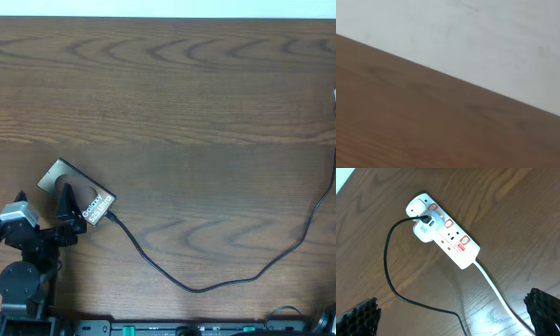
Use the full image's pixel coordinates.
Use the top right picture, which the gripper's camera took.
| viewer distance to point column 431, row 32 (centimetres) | 60.7 |
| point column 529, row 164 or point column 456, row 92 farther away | point column 456, row 92 |
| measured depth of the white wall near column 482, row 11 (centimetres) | 59.7 |
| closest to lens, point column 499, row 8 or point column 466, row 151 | point column 466, row 151 |
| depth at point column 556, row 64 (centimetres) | 66.0 |
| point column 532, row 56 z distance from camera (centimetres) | 64.7 |
